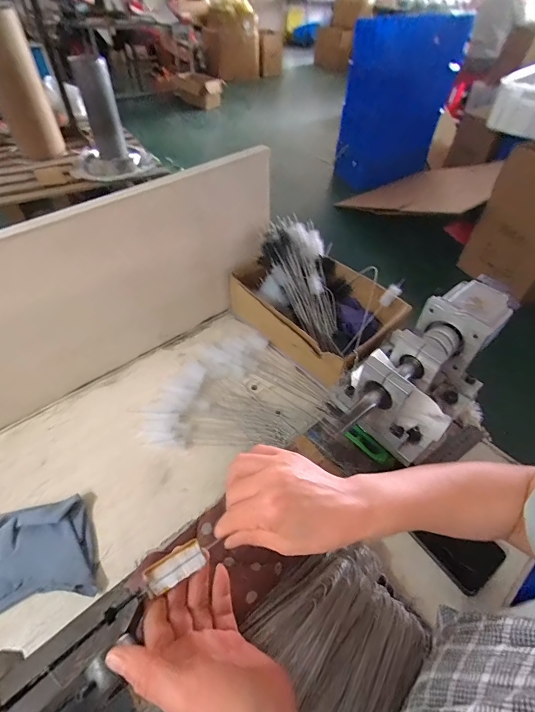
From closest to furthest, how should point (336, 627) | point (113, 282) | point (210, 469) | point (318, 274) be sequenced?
point (336, 627), point (210, 469), point (113, 282), point (318, 274)

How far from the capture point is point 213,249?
2.095 ft

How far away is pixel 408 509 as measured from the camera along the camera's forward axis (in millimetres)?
296

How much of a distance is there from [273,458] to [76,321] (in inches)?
16.52

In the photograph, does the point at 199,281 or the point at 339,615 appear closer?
the point at 339,615

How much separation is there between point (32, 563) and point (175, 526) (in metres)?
0.163

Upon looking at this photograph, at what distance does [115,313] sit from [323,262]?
0.383m

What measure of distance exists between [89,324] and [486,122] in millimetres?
2668

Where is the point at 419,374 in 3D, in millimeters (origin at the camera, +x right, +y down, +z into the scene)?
(193, 23, 458)

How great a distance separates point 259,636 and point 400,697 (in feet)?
0.496

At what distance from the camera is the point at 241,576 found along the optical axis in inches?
15.13

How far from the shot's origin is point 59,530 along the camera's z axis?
44.4 centimetres

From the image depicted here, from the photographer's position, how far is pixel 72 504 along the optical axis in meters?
0.465

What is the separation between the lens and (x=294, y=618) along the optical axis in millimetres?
368

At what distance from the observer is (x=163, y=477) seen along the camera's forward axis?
51.1 centimetres

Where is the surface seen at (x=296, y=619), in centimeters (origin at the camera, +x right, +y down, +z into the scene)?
(3.0, 26.9, 36.7)

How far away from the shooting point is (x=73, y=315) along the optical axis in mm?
554

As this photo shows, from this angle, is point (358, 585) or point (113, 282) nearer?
point (358, 585)

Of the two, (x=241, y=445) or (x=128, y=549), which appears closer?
(x=128, y=549)

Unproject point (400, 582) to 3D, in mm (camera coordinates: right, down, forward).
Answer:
(157, 268, 426)

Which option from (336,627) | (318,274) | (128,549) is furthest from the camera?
(318,274)

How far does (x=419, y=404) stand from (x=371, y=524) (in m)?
0.223

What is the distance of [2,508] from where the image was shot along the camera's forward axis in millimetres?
477
